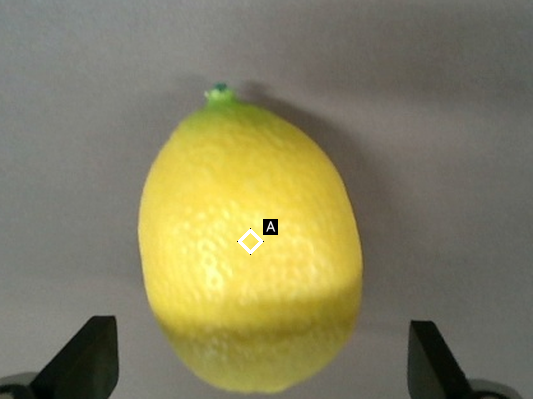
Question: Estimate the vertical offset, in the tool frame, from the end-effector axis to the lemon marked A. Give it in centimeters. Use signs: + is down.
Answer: -4.5

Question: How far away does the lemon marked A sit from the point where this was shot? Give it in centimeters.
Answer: 12.3

